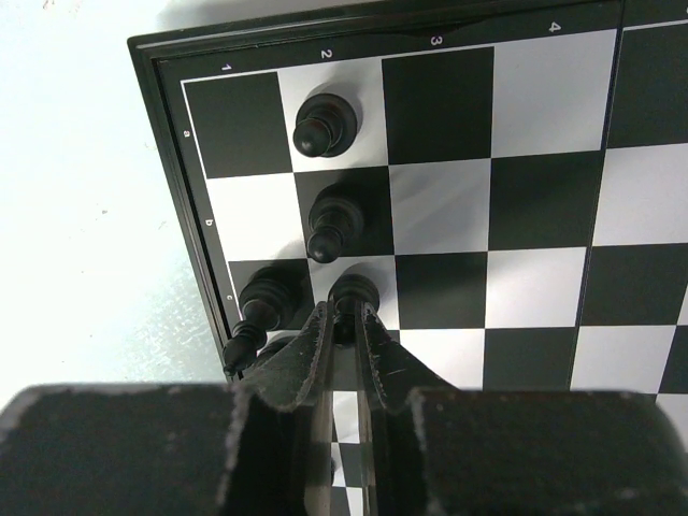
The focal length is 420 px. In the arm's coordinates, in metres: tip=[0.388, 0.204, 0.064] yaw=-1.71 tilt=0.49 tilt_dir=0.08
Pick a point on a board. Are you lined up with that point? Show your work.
Board: pixel (514, 161)
Spot straight below the gripper: (351, 282)
Gap right in the picture ≈ 0.056 m
Gap up in the picture ≈ 0.048 m
Picture right, in the arm's axes = (cos(yaw), sin(yaw)) = (cos(-1.71), sin(-1.71)) = (-0.139, -0.990)
Picture up, in the arm's axes = (-sin(yaw), cos(yaw)) = (0.990, -0.139)
Move = gap right × picture right + gap up × picture up = 0.056 × (-0.139, -0.990) + 0.048 × (0.990, -0.139) = (0.040, -0.062) m
Target = tip + move = (0.388, 0.204) + (0.040, -0.062) = (0.428, 0.142) m
Distance to move = √(0.040² + (-0.062)²) = 0.074 m
Lined up (within 0.02 m)? 0.074 ≥ 0.02, so no
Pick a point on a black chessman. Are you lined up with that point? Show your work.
Black chessman: pixel (271, 298)
Spot straight below the gripper: (351, 282)
Gap right in the picture ≈ -0.032 m
Gap up in the picture ≈ -0.005 m
Picture right, in the arm's axes = (cos(yaw), sin(yaw)) = (cos(-1.71), sin(-1.71)) = (-0.139, -0.990)
Picture up, in the arm's axes = (-sin(yaw), cos(yaw)) = (0.990, -0.139)
Move = gap right × picture right + gap up × picture up = -0.032 × (-0.139, -0.990) + (-0.005) × (0.990, -0.139) = (-0.001, 0.032) m
Target = tip + move = (0.388, 0.204) + (-0.001, 0.032) = (0.387, 0.236) m
Distance to move = √((-0.001)² + 0.032²) = 0.032 m
Lined up (within 0.02 m)? 0.032 ≥ 0.02, so no
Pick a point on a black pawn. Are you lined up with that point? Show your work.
Black pawn: pixel (326, 129)
Spot straight below the gripper: (351, 282)
Gap right in the picture ≈ -0.005 m
Gap up in the picture ≈ 0.061 m
Picture right, in the arm's axes = (cos(yaw), sin(yaw)) = (cos(-1.71), sin(-1.71)) = (-0.139, -0.990)
Picture up, in the arm's axes = (-sin(yaw), cos(yaw)) = (0.990, -0.139)
Move = gap right × picture right + gap up × picture up = -0.005 × (-0.139, -0.990) + 0.061 × (0.990, -0.139) = (0.061, -0.004) m
Target = tip + move = (0.388, 0.204) + (0.061, -0.004) = (0.449, 0.200) m
Distance to move = √(0.061² + (-0.004)²) = 0.061 m
Lined up (within 0.02 m)? 0.061 ≥ 0.02, so no
